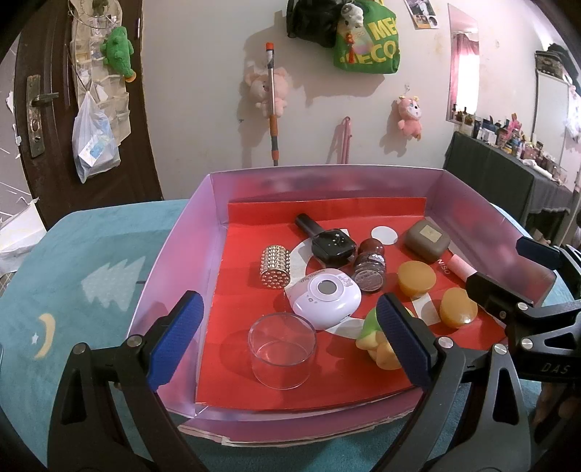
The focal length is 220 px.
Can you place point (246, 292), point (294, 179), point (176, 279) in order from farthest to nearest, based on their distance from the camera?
point (294, 179), point (246, 292), point (176, 279)

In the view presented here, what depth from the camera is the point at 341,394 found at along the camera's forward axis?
0.106 meters

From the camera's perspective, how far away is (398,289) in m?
0.174

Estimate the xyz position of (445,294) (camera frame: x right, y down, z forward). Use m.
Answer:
(0.127, 0.050, 0.144)

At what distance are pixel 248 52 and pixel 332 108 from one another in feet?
1.586

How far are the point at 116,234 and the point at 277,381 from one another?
0.281 meters

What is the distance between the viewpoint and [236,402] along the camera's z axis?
0.336 feet

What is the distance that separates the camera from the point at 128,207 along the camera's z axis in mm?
303

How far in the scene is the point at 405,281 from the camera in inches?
6.42

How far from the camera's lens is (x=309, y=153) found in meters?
1.065

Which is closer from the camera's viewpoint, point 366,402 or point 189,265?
point 366,402

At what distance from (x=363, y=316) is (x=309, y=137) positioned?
1016 mm

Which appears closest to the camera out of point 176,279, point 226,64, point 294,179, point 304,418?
point 304,418

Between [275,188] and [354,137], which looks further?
[354,137]

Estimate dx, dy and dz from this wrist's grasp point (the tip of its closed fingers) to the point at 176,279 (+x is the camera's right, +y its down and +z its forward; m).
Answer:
(-0.073, -0.004, 0.002)

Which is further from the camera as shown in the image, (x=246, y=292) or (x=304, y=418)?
(x=246, y=292)

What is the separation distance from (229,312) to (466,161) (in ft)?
4.664

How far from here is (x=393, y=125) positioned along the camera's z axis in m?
0.987

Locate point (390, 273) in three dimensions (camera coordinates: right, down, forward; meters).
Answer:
(0.093, 0.037, 0.189)

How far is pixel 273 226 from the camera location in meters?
0.247

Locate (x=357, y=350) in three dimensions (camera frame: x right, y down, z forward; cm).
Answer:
(4.7, 7.9, 13.2)

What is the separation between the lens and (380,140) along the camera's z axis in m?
1.032

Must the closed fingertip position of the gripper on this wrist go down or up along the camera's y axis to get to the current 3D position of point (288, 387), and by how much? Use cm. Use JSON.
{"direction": "down", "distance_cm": 5.8}

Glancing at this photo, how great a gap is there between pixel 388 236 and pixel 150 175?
1.169 meters

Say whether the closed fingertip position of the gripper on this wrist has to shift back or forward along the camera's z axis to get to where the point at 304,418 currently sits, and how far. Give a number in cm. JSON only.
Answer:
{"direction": "back", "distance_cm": 3.3}

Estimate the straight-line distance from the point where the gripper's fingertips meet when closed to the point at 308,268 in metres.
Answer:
0.070

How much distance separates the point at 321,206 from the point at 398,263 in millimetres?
102
